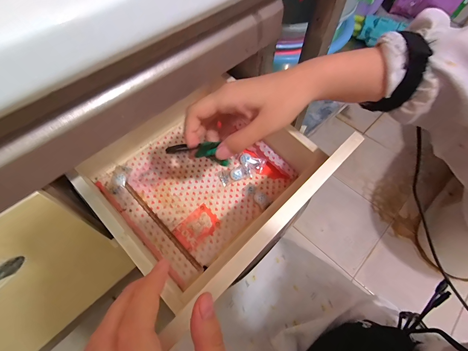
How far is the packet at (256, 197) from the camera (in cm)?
37.0
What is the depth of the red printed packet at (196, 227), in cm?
34.6
